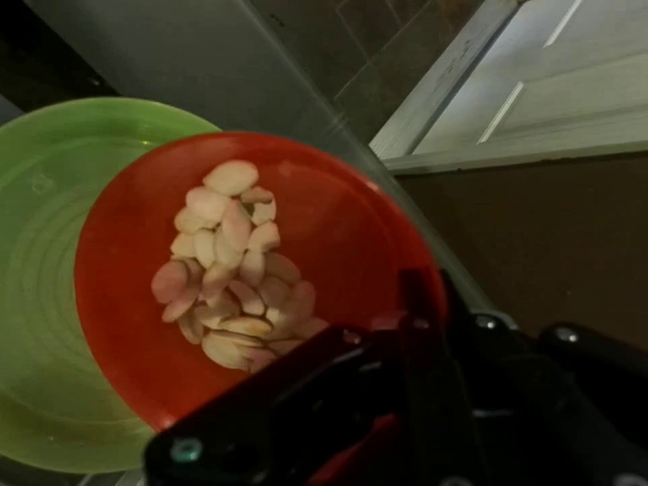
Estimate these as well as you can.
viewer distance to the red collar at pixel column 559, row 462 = can't see any red collar
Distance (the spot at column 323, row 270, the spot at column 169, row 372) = 68 millimeters
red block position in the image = not found
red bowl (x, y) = column 335, row 217
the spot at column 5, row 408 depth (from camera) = 234 millimeters
